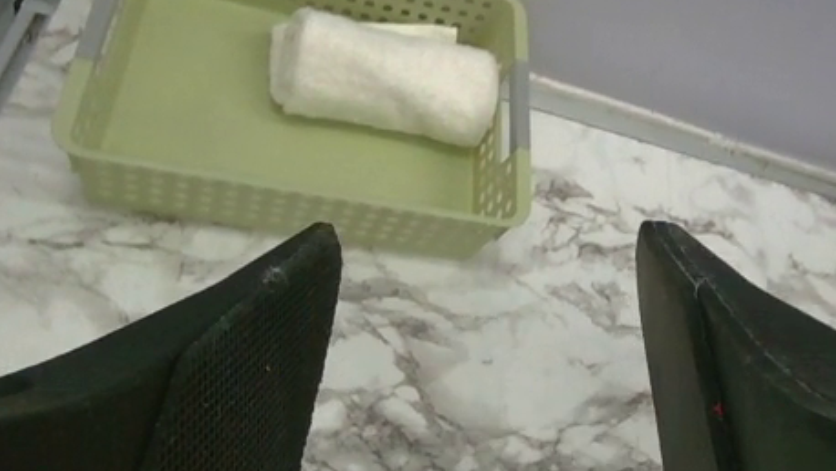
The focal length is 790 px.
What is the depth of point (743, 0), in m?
0.625
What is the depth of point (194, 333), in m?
0.091
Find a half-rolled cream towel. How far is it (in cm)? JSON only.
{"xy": [365, 75], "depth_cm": 56.9}
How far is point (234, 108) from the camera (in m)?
0.584
